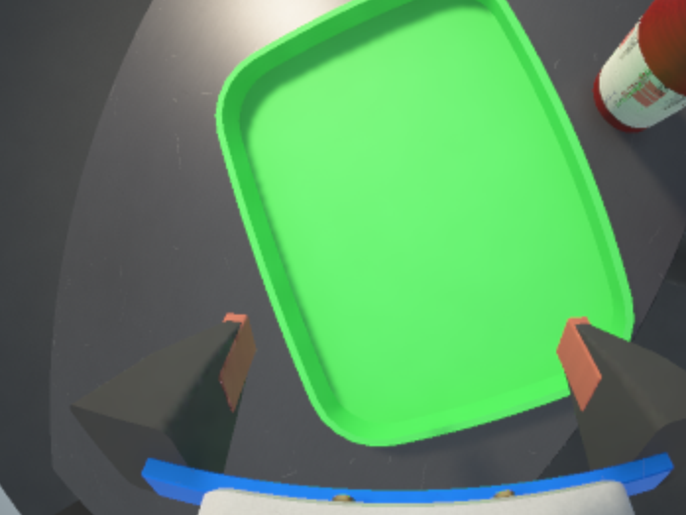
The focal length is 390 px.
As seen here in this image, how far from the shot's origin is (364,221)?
0.813 feet

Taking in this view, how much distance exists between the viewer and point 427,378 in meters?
0.243

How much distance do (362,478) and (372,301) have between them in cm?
14.4

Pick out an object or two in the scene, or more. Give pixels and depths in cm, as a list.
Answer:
- bottle (681, 50): 9.5 cm
- tray (419, 209): 23.6 cm

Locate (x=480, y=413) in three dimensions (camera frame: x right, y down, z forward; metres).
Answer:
(0.082, 0.097, 0.215)

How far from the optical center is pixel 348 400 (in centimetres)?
26.3

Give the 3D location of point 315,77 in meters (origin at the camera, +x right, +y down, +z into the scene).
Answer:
(-0.021, -0.124, 0.251)

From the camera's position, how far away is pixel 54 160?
1.535 meters

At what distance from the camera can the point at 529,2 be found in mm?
200

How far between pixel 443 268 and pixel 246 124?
17.3 centimetres

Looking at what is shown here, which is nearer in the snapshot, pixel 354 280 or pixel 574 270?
pixel 574 270

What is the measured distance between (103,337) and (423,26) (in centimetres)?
40.8

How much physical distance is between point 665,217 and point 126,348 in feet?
1.508

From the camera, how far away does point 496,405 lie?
21.6 cm

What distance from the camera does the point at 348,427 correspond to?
246 mm

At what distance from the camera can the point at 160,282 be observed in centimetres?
31.5
